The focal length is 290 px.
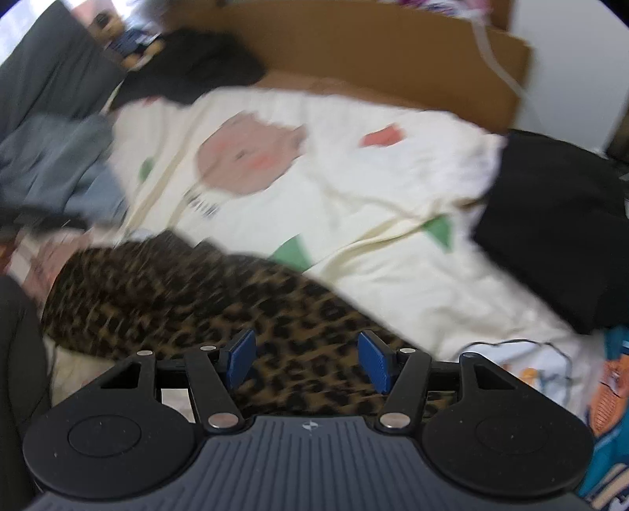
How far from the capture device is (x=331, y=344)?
0.262 m

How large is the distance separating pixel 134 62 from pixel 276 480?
1.046 m

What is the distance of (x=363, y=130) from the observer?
1.510 ft

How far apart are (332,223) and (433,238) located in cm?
13.1

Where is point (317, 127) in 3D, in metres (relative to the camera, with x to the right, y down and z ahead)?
(0.006, -0.248, 0.474)

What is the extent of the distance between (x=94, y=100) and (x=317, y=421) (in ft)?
3.057

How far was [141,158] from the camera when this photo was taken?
50.7 centimetres

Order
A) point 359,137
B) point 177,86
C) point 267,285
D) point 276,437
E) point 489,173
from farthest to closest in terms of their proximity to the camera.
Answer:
point 177,86 > point 359,137 > point 489,173 > point 267,285 > point 276,437

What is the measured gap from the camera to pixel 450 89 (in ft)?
1.434

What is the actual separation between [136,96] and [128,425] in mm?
824

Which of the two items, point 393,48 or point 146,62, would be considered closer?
point 393,48

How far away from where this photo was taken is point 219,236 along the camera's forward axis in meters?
0.395

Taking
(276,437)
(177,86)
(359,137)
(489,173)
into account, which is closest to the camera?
(276,437)

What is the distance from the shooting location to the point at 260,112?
0.520 metres

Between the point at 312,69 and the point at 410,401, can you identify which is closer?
the point at 410,401

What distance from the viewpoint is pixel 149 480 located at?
3.6 cm

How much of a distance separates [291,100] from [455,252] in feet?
1.420

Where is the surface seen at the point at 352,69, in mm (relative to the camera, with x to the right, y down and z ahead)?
(84, -442, 539)

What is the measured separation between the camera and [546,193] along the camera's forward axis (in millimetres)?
277

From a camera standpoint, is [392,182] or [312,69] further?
[312,69]

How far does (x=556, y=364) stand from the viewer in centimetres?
25.4

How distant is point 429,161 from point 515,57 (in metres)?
0.255

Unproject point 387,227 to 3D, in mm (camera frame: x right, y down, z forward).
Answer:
(94, -54, 366)
